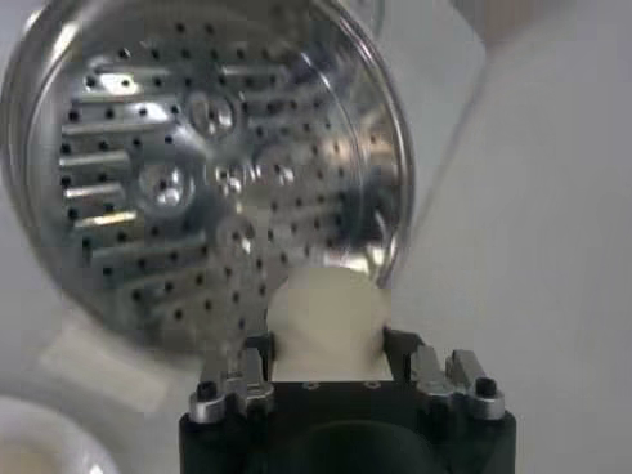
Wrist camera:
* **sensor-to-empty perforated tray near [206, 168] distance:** 35.5cm
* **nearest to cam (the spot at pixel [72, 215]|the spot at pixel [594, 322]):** the spot at pixel [72, 215]
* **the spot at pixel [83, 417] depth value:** 42.1cm
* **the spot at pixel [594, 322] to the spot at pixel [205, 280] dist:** 35.4cm
